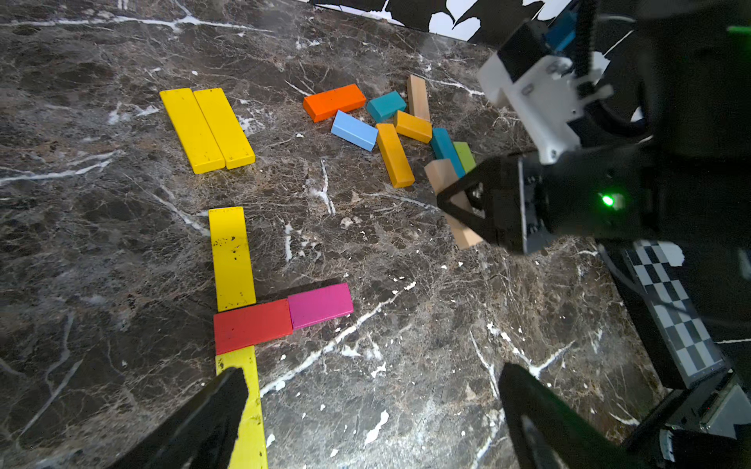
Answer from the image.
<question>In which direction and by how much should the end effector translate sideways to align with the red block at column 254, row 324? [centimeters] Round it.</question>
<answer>Just about 10 cm left.</answer>
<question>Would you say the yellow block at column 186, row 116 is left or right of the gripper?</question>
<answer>I'd say left.</answer>
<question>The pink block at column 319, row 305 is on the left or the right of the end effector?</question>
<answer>My answer: left.</answer>
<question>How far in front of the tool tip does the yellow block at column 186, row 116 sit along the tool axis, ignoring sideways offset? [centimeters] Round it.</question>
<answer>23 cm ahead.</answer>
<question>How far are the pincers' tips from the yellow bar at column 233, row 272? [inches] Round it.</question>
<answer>Looks like 7 in.</answer>
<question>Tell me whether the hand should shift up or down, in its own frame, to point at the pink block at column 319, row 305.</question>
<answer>Go down.</answer>
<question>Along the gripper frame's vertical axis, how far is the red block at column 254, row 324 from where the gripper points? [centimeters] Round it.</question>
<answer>The gripper should go 8 cm down.</answer>
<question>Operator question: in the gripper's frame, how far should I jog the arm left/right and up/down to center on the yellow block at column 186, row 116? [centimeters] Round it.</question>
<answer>Move 19 cm left and 6 cm up.</answer>
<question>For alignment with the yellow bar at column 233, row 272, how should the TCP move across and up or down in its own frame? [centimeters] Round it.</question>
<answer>Move 12 cm left and 5 cm down.</answer>
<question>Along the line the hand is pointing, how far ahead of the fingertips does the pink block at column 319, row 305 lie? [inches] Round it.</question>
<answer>About 5 in.</answer>
